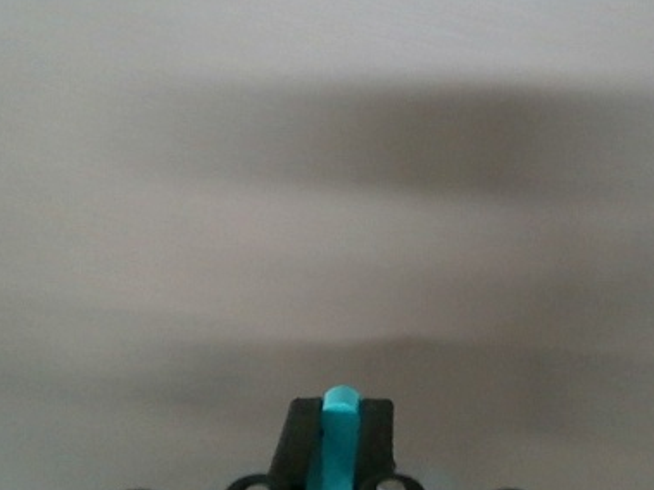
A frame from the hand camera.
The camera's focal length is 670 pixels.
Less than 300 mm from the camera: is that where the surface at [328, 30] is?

yes

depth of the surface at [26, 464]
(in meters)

~0.247 m

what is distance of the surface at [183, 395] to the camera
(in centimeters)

~22.8 cm

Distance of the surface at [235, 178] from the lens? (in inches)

~8.0 in

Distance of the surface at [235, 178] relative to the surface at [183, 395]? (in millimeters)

~76 mm

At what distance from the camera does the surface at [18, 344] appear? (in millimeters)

~232 mm

